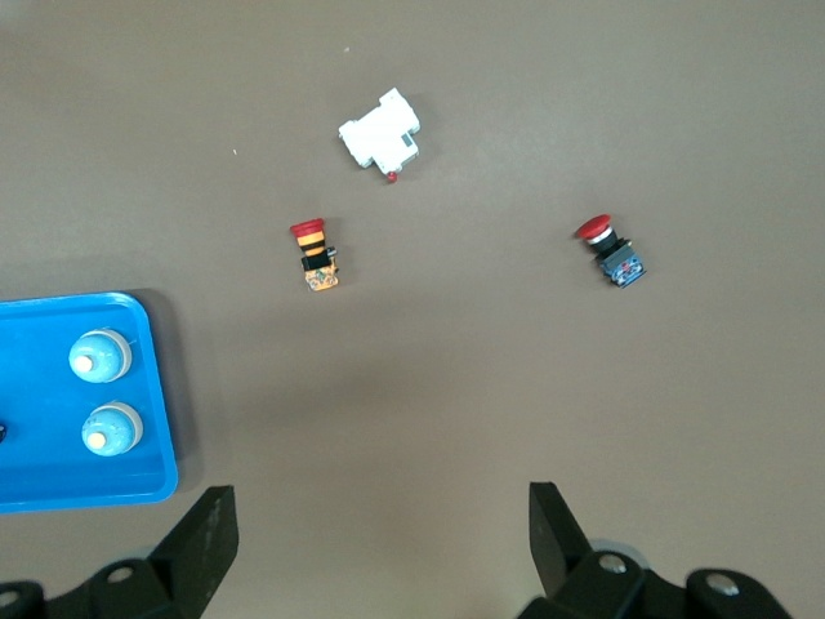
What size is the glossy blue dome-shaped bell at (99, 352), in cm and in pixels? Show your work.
Actual size ≈ 6.1 cm
Edges: (99, 329), (99, 382)
Apparent size = 382 - 329 = 53 px
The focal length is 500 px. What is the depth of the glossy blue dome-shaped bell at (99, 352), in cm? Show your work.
Distance from the camera = focal length × actual size / apparent size = 500 × 6.1 / 53 = 57.5 cm
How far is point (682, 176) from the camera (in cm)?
54.2
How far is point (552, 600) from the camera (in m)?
0.089
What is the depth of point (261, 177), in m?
0.563
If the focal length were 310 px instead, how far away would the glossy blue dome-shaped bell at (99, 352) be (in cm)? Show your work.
Distance from the camera = focal length × actual size / apparent size = 310 × 6.1 / 53 = 35.7 cm
